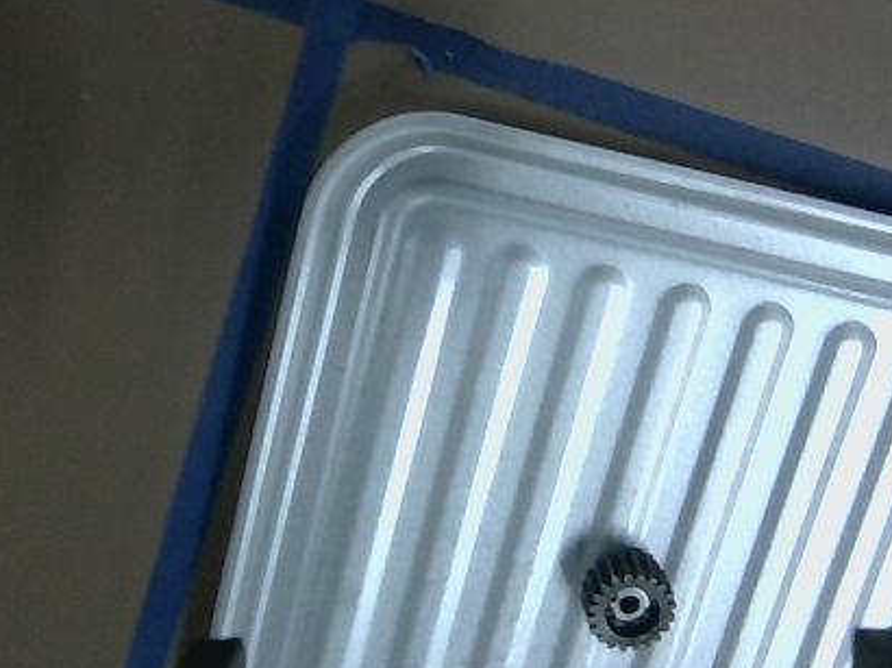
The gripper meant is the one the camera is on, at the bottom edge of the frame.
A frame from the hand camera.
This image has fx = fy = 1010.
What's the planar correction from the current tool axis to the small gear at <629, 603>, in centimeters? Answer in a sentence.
The sideways and vertical offset from the gripper's axis to the small gear at <629, 603> is 2.7 centimetres right and 2.6 centimetres down.
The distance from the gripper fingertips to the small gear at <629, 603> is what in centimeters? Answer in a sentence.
The separation between the fingertips and the small gear at <629, 603> measures 9.0 centimetres.
